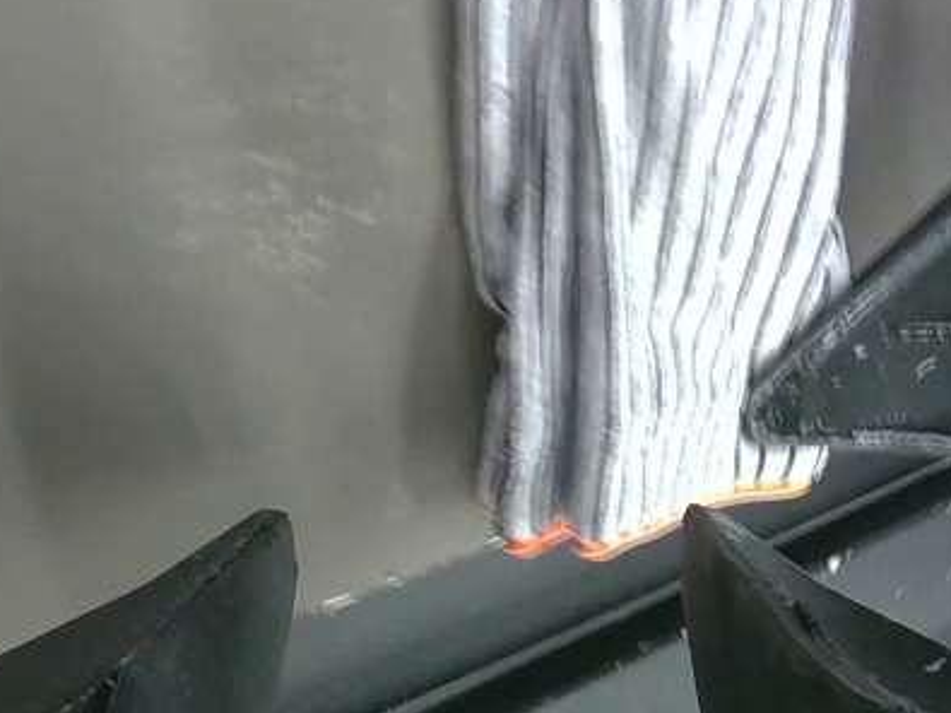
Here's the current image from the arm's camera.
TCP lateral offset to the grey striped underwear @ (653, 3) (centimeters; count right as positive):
2.8
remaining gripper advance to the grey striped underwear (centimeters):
7.1
